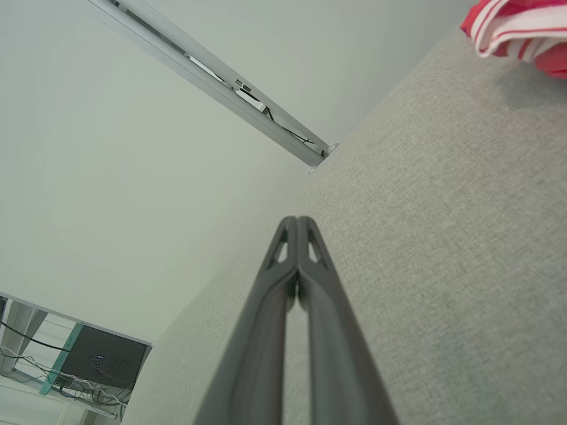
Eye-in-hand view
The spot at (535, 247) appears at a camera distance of 0.131 meters.
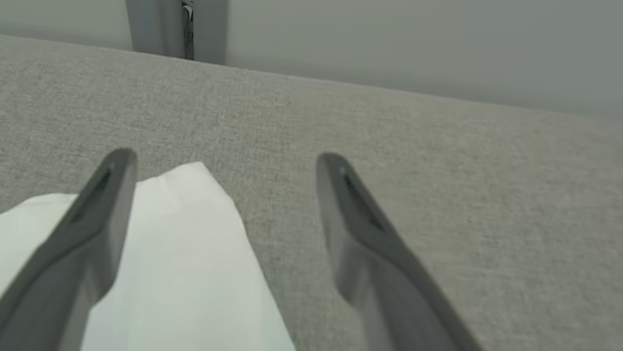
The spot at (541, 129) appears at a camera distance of 0.268 meters.
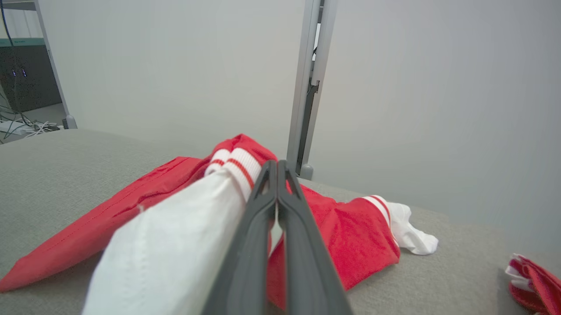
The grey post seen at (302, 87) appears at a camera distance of 0.611 meters.
